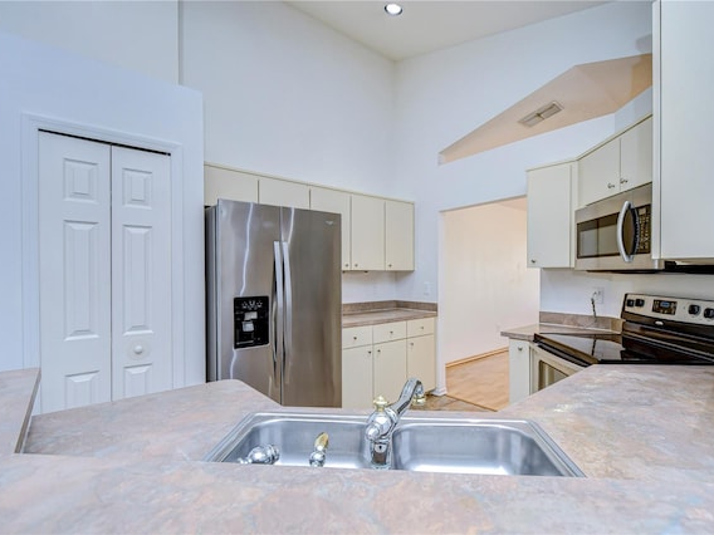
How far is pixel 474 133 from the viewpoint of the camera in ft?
12.4

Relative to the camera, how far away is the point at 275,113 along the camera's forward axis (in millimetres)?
3457

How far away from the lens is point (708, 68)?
1269mm

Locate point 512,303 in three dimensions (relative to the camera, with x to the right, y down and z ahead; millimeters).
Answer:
(2550, 587, 6116)

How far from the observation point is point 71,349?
6.49 feet

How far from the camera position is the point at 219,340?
2.28 meters

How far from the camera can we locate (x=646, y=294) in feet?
7.63

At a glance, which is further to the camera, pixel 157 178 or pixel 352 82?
pixel 352 82

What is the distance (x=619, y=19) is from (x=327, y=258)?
9.41ft

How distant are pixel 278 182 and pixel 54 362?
188cm

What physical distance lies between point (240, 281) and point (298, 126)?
6.38ft

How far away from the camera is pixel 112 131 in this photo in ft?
6.84

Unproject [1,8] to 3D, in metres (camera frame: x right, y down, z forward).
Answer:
(-1.84, -1.35, 1.98)

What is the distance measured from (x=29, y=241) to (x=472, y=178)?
3.37 m

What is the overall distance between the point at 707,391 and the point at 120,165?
2859 mm

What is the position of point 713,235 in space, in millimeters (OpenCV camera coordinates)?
(1236, -111, 1281)

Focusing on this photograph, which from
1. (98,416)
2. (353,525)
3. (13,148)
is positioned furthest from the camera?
(13,148)

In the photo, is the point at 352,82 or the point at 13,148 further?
the point at 352,82

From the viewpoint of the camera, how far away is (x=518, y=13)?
10.6ft

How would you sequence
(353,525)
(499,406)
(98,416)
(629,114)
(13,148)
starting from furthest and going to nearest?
(499,406)
(629,114)
(13,148)
(98,416)
(353,525)

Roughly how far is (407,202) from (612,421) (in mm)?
3299

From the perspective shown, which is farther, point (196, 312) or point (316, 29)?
point (316, 29)

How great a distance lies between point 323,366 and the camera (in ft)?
9.06
